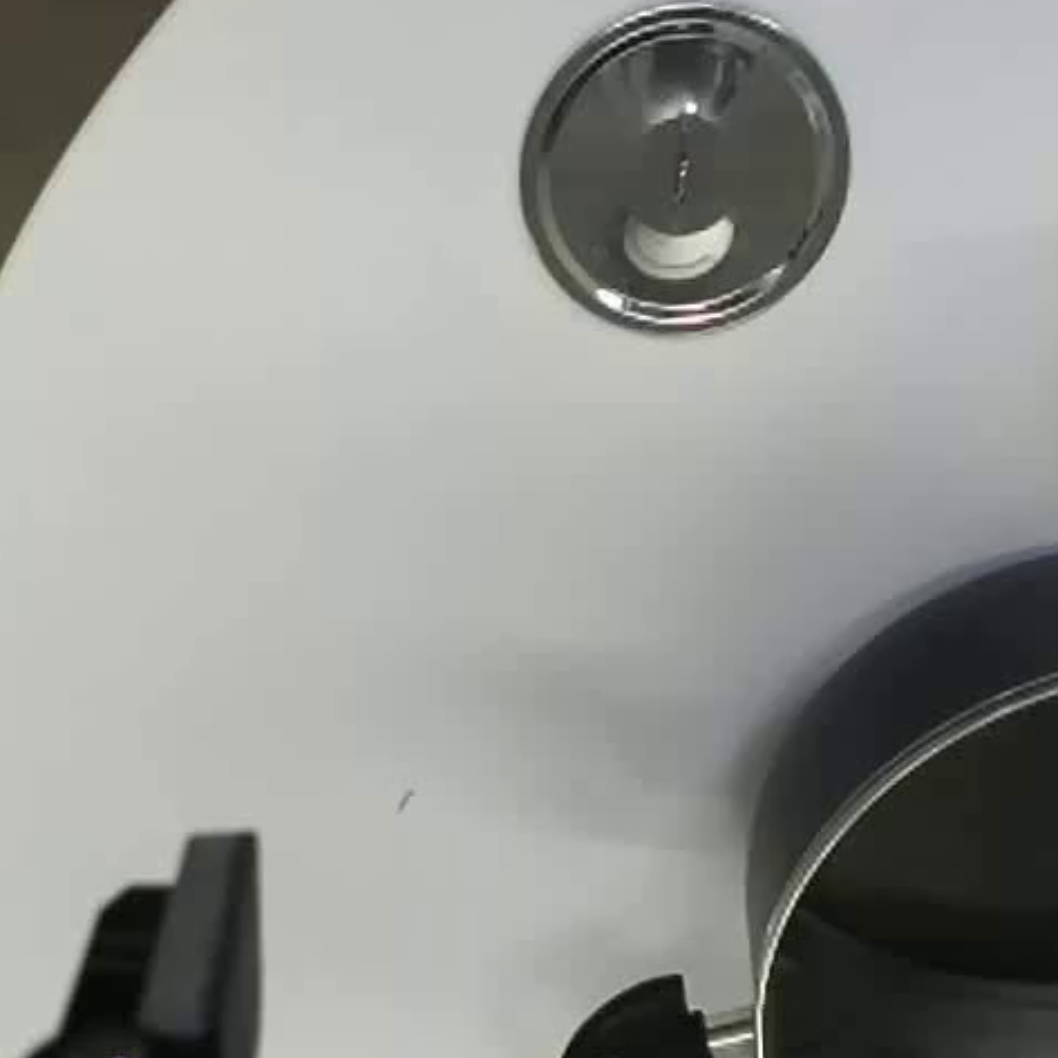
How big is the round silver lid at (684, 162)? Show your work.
Actual span ~ 9.8 cm
Opposite edges: (684, 5), (684, 329)
Span in pixels = 329 - 5 = 324 px
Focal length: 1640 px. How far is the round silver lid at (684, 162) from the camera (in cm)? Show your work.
Distance = focal length * actual span / span in pixels = 1640 * 9.8 / 324 = 49.6 cm
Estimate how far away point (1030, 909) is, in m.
0.619
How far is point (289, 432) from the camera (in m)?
0.579
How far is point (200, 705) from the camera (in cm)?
64.0
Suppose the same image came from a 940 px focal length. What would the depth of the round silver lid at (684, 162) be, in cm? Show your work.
Distance = focal length * actual span / span in pixels = 940 * 9.8 / 324 = 28.4 cm
